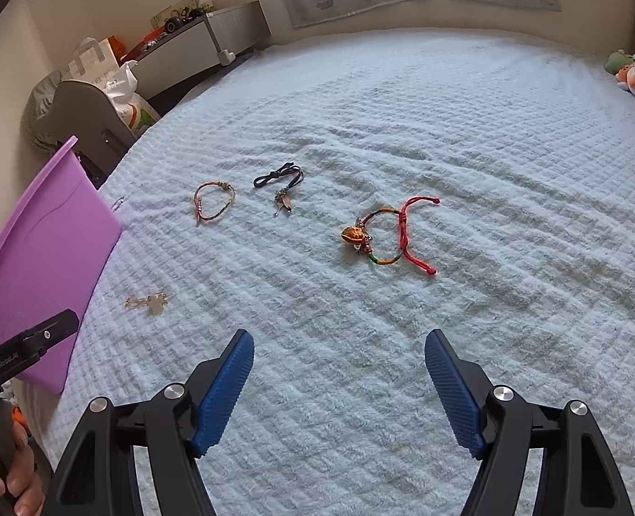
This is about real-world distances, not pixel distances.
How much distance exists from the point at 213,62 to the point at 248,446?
1.063 m

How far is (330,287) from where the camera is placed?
0.737ft

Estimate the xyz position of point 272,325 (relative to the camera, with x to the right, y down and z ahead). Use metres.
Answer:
(-0.036, 0.053, 0.220)

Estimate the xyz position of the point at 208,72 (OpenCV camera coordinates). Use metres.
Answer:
(-0.448, -0.740, 0.899)

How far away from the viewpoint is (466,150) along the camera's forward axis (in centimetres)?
28.4

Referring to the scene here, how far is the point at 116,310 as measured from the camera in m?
0.290

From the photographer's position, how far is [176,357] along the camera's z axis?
0.226m

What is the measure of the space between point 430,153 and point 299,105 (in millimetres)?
280

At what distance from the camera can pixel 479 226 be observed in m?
0.223

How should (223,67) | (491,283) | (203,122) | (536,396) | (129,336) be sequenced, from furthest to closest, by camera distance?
(223,67)
(203,122)
(129,336)
(491,283)
(536,396)

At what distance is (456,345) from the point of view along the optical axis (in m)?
0.170

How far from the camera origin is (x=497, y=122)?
308mm

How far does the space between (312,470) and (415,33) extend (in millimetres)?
1106

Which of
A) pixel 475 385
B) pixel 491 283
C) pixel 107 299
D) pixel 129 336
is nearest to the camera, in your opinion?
pixel 475 385

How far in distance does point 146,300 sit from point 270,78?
0.654 metres

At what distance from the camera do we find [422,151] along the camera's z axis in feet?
0.974

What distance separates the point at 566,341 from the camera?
0.140 meters

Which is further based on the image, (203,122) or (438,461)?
(203,122)

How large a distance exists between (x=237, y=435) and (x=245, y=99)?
66.0cm

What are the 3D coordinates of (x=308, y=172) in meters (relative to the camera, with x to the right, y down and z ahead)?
(-0.012, -0.103, 0.331)

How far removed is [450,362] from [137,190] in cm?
57.8

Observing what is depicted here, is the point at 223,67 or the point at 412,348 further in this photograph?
the point at 223,67

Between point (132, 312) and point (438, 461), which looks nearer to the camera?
point (438, 461)
